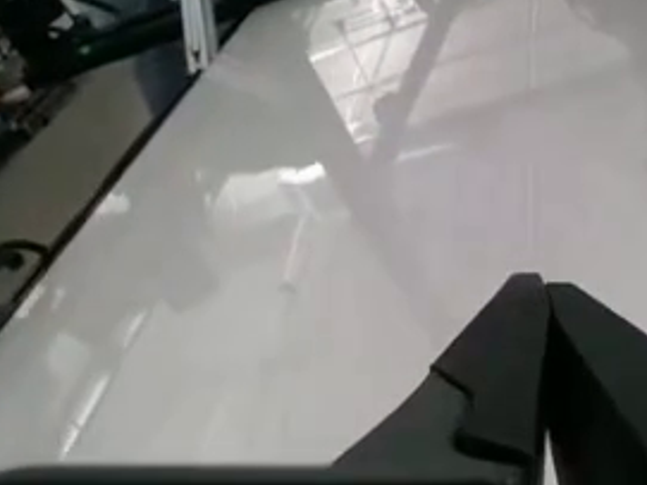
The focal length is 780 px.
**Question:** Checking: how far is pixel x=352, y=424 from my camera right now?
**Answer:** 0.261 metres or so.

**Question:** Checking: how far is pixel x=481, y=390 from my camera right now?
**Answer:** 0.070 metres or so.

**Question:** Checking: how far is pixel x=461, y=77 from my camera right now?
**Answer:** 0.448 metres or so.

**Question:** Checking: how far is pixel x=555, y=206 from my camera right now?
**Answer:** 0.301 metres or so.

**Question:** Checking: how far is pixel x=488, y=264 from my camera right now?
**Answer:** 0.293 metres or so.

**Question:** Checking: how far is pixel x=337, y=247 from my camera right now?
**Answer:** 0.357 metres or so.

